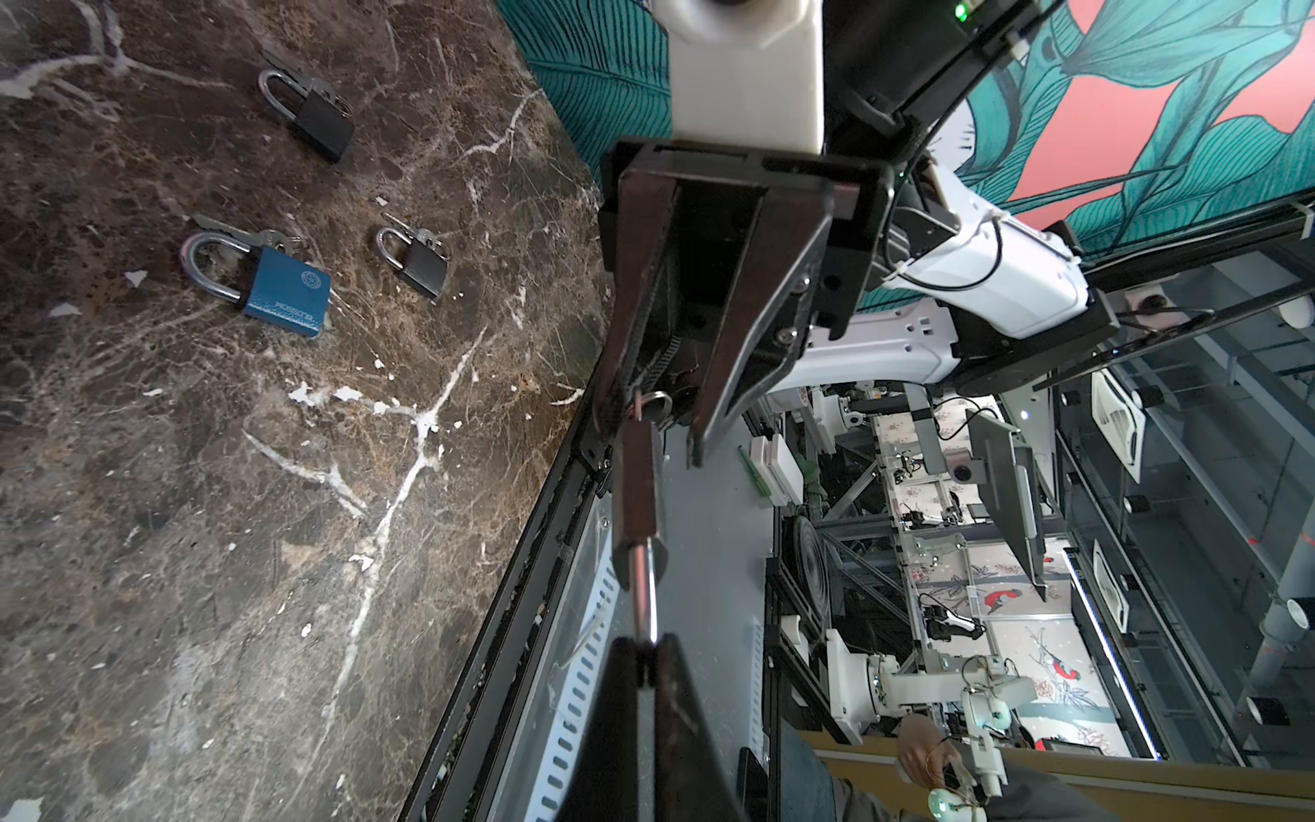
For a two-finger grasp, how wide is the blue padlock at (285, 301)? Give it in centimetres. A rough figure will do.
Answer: Approximately 4 cm.
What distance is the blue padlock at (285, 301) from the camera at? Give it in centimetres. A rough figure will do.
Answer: Approximately 25 cm.
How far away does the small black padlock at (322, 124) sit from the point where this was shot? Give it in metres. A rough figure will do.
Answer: Approximately 0.29 m.
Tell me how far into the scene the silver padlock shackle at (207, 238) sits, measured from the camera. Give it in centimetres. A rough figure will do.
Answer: Approximately 23 cm.
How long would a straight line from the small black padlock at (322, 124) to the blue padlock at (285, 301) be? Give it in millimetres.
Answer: Approximately 123 mm.
